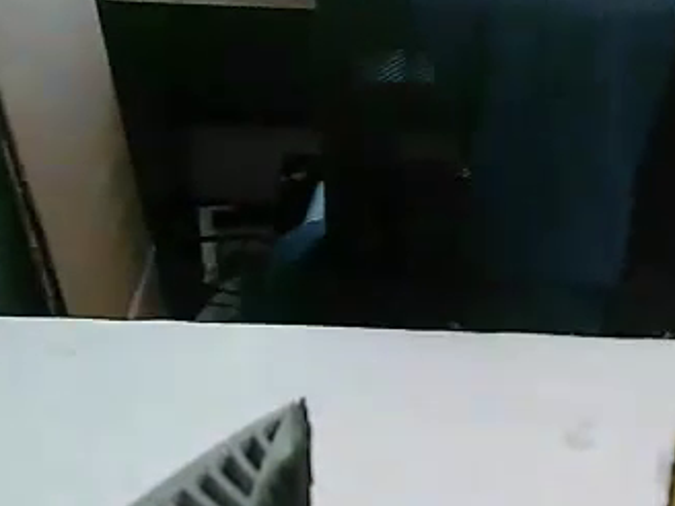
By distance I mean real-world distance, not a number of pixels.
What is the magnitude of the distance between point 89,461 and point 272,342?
0.148 m

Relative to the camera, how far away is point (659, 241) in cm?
85.6

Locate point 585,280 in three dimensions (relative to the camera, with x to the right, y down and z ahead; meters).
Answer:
(0.203, 0.023, 0.753)

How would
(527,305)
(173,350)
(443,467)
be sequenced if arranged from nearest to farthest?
(443,467) → (173,350) → (527,305)

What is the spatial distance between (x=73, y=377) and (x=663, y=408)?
36.9cm

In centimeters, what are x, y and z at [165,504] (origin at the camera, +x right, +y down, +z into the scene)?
(-1.9, 2.8, 10.3)

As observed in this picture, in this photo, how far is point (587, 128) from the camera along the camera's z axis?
0.688 metres

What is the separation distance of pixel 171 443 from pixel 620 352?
287 millimetres

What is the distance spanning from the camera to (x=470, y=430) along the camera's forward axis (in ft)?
1.739

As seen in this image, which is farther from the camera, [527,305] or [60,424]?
[527,305]

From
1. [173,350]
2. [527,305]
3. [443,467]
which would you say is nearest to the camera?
[443,467]

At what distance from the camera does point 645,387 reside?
0.558 metres

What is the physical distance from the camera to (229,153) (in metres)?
2.033

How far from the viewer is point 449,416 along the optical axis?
54.3 centimetres

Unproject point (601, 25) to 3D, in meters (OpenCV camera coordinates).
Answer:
(0.188, -0.161, 0.650)

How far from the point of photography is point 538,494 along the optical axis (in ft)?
1.571

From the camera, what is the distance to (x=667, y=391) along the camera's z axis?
21.76 inches

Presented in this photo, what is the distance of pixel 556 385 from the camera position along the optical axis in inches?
22.28

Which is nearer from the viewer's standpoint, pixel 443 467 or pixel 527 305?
pixel 443 467

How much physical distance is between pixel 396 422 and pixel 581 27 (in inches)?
12.38

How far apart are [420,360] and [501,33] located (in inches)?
9.94

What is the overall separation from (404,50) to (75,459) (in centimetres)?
42.4
